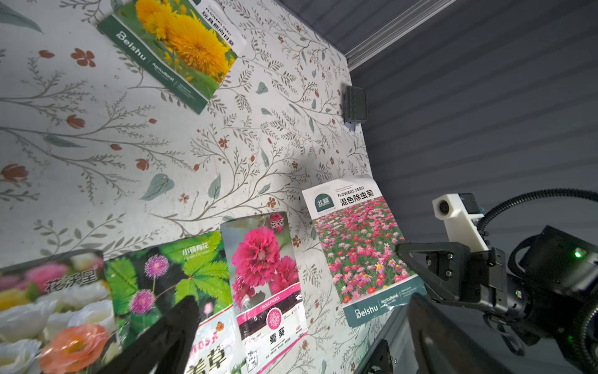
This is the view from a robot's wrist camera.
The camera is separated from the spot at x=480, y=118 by 514 mm.
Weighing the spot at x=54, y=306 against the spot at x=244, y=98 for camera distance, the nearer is the spot at x=54, y=306.
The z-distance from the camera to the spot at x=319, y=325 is 347 mm.
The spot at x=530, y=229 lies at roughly 467 mm from the camera.
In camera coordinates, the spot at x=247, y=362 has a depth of 248 mm.
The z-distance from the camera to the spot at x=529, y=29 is 454 mm.
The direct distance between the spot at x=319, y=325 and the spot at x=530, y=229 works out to 515 mm.
